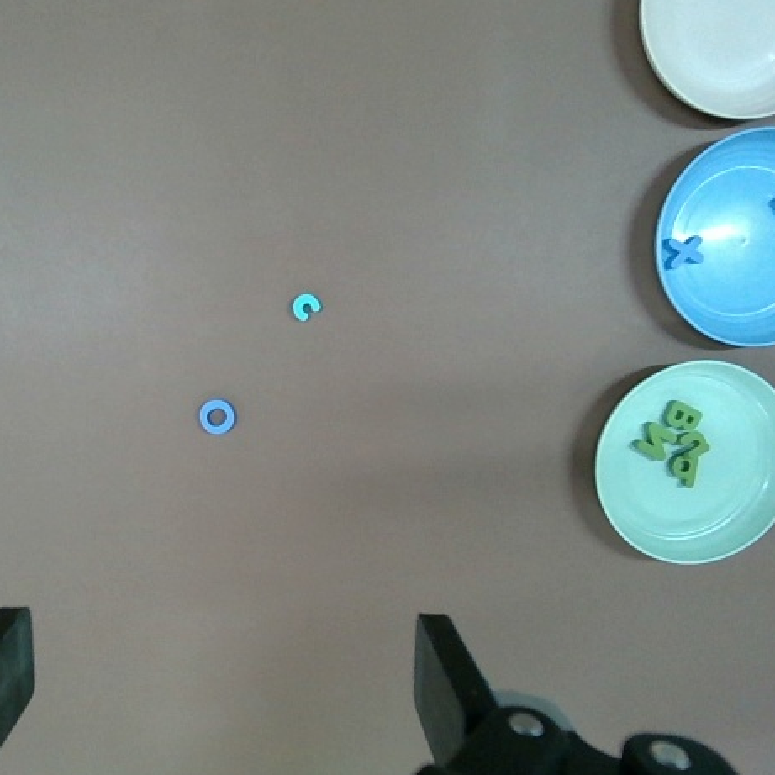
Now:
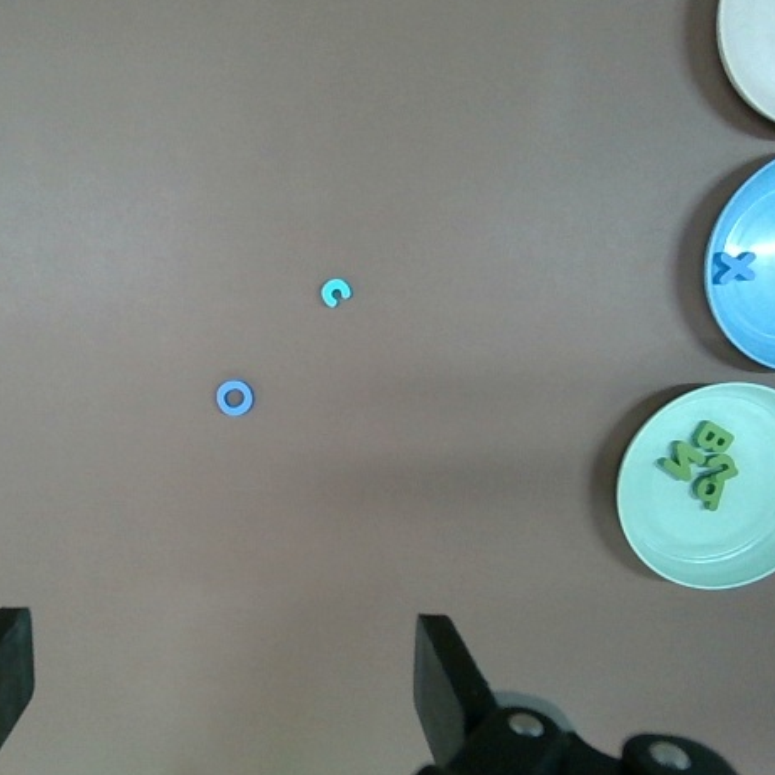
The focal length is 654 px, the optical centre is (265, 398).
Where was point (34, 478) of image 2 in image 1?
[27, 512]
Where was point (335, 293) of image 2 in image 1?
[305, 307]
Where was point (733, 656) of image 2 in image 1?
[726, 628]
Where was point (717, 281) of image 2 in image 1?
[668, 266]
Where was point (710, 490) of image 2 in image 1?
[685, 467]
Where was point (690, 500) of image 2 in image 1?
[667, 478]
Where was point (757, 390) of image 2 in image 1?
[718, 367]
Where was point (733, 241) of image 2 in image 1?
[680, 227]
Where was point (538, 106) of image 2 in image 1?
[482, 115]
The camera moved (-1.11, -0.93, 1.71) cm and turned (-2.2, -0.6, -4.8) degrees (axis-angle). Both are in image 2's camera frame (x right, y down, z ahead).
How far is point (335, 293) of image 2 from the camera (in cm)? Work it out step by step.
In image 1: (305, 307)
Lens distortion: small
Without the rotation = (305, 307) rotated by (2.2, 0.6, 4.8) degrees = (321, 285)
Shift in x = 321 - 335 = -14 px
Pixels from centre = 321 - 265 = 56 px
Depth = (focal length · move right - pixels from centre · move ahead) / shift = (654 · (-1.11) - 56 · 1.71) / (-14) = (-725.94 - 95.76) / (-14) = -821.7 / (-14) = 58.7 cm
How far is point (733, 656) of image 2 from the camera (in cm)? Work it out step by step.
In image 1: (726, 628)
Lens distortion: small
Without the rotation = (726, 628) rotated by (2.2, 0.6, 4.8) degrees = (710, 639)
Shift in x = 710 - 733 = -23 px
Pixels from centre = 710 - 265 = 445 px
Depth = (focal length · move right - pixels from centre · move ahead) / shift = (654 · (-1.11) - 445 · 1.71) / (-23) = (-725.94 - 760.95) / (-23) = -1486.89 / (-23) = 64.6 cm
